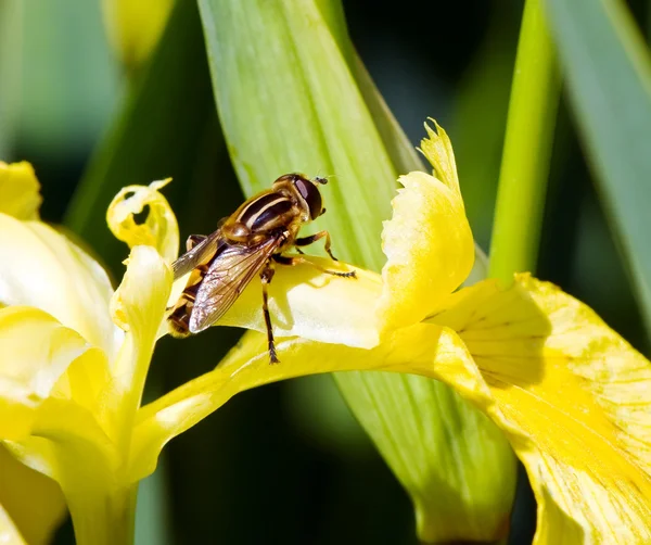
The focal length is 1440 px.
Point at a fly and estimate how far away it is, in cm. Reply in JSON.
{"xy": [247, 254], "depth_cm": 7.5}
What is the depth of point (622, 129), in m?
0.061
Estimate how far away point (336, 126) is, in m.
0.080
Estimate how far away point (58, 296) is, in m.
0.077
